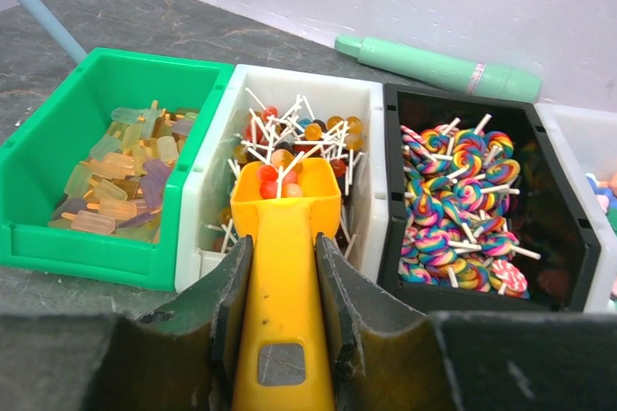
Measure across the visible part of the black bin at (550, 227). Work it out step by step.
Real size: about 11.8 cm
Edge pixels: (390, 197), (580, 203)
Size in the image = sqrt((580 - 390)^2 + (203 - 197)^2) = 190 px
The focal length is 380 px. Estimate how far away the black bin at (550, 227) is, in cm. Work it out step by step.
Depth = focal length * real size / size in the image = 380 * 11.8 / 190 = 23.6 cm
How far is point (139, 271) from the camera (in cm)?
23.2
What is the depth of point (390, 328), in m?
0.067
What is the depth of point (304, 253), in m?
0.128
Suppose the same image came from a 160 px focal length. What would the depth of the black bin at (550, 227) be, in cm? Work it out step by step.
Depth = focal length * real size / size in the image = 160 * 11.8 / 190 = 9.9 cm
